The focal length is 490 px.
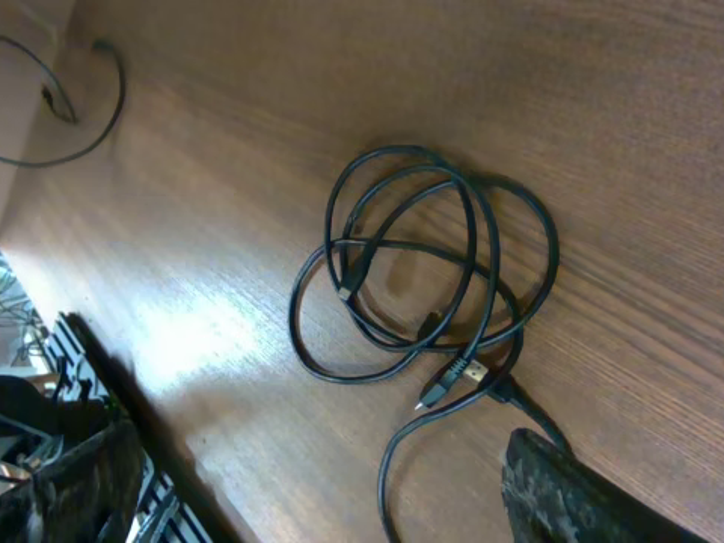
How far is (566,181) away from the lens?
0.315 meters

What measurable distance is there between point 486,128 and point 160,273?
0.382m

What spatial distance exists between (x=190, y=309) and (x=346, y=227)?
212mm

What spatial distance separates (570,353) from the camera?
0.987ft

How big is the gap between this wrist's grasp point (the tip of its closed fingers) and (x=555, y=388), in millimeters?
245

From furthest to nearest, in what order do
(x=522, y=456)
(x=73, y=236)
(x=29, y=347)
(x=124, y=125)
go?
(x=29, y=347)
(x=73, y=236)
(x=124, y=125)
(x=522, y=456)

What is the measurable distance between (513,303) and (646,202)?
0.094 metres

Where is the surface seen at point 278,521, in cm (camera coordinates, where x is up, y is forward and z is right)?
(-20.9, 40.5, -7.1)

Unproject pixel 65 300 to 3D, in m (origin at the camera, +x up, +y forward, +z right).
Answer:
(-0.041, 0.658, -0.418)

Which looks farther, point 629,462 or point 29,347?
point 29,347

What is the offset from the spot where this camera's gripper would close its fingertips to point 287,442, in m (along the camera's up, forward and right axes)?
(-0.110, 0.315, -0.056)

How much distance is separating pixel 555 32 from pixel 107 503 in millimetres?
363

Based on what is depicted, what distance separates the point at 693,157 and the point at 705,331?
95mm

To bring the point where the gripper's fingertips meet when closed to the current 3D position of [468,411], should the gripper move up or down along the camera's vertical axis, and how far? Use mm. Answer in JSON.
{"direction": "down", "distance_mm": 58}

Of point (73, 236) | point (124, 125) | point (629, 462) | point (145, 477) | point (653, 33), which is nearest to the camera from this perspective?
point (629, 462)

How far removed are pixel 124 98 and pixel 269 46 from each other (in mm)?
271

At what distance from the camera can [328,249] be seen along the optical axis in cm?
39.7

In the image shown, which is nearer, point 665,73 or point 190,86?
point 665,73

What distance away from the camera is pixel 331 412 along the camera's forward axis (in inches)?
15.33

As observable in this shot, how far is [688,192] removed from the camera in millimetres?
280

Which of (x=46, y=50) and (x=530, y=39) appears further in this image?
(x=46, y=50)

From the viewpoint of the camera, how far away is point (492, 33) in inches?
14.02

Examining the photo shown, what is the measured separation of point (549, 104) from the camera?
0.327 metres

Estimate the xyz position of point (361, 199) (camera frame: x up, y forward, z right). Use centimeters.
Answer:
(5.7, 39.1, -0.1)

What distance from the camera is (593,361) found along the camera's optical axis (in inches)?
11.56

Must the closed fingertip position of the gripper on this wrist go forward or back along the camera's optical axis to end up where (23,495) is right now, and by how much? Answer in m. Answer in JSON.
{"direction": "back", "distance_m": 0.034}

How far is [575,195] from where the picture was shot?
31.1cm
